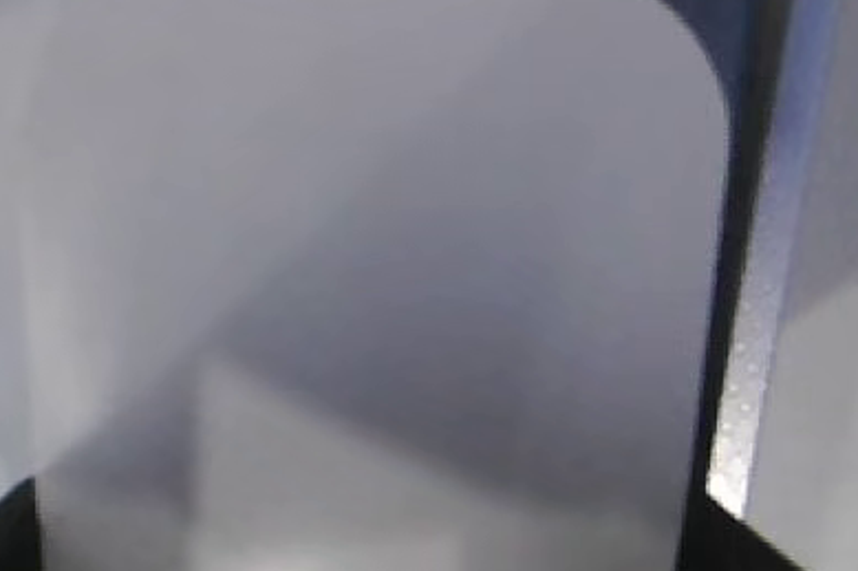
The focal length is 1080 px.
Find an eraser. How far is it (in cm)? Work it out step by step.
Position in the image: (365, 424)
Endpoints: (102, 419), (693, 419)
Apparent size = 693 - 102 = 591 px
Physical size ≈ 5.4 cm
Distance = focal length × physical size / apparent size = 1080 × 5.4 / 591 = 9.9 cm
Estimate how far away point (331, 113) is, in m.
0.09
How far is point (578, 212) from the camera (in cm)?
9.3
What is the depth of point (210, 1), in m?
0.09
